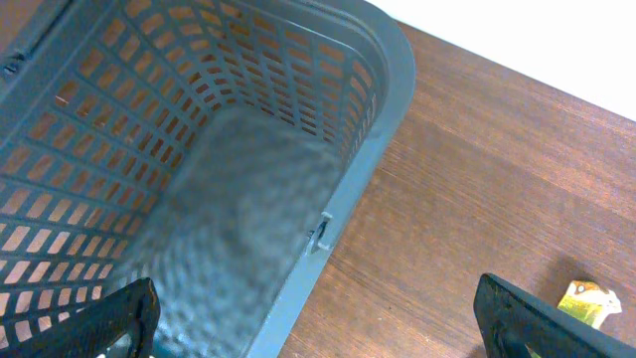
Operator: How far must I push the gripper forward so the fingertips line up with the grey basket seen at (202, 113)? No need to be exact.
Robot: Still 40 cm.
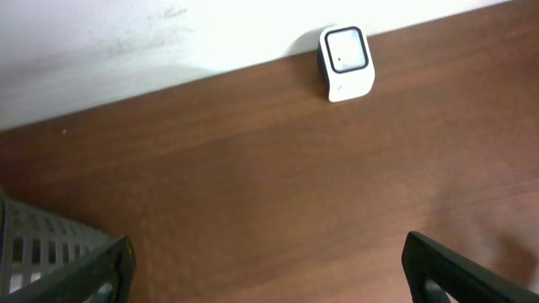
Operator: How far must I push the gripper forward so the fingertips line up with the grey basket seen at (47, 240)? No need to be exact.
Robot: Still 17 cm.
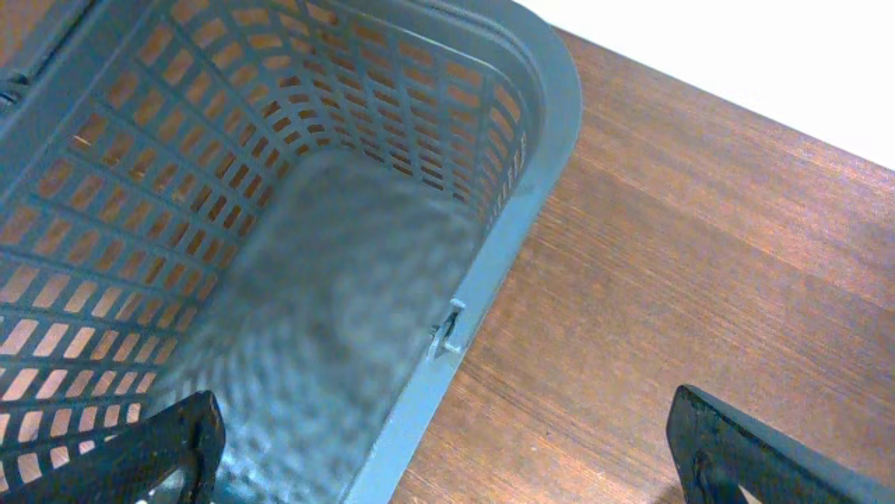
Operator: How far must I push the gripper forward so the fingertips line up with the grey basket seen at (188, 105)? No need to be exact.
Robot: Still 27 cm.
